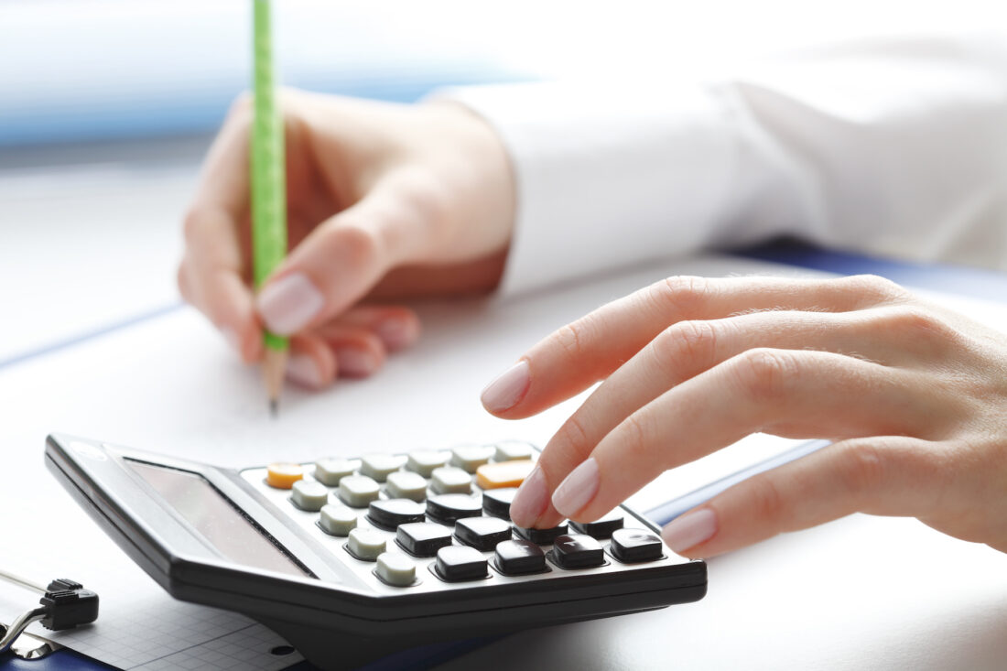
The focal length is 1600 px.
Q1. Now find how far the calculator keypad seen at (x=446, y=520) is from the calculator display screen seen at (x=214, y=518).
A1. roughly 45 millimeters

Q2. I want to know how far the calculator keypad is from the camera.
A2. roughly 316 millimeters

